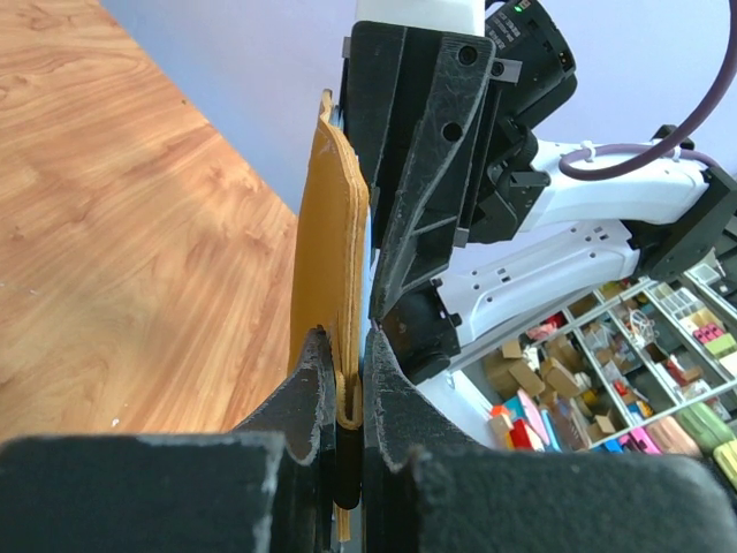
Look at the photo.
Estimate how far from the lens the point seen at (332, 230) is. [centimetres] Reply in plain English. 12.0 cm from the camera.
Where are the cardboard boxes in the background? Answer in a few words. On the metal shelves
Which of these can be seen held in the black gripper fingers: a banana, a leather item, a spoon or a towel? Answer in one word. Leather
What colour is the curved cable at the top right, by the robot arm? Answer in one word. Purple
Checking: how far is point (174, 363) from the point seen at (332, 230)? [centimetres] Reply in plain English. I get 30.2 cm.
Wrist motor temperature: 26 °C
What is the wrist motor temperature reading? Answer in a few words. 26 °C
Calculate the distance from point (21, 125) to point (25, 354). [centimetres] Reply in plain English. Best guess: 21.0 cm.
